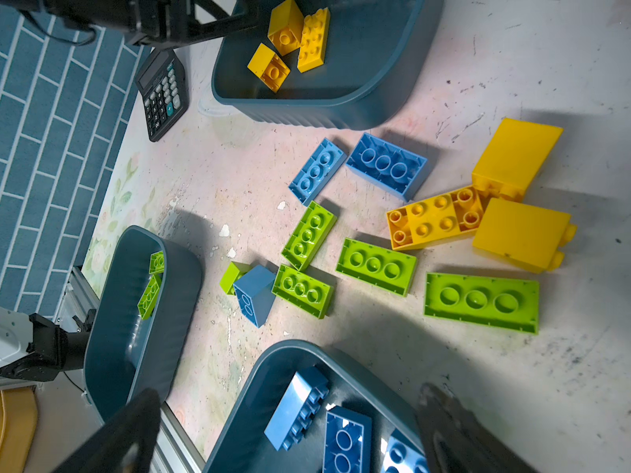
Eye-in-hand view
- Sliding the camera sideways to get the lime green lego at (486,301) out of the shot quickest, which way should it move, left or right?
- Left.
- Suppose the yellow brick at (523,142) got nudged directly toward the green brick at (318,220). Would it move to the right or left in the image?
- Left.
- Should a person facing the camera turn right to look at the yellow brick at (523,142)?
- No.
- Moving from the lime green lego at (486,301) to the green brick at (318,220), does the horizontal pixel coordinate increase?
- No.
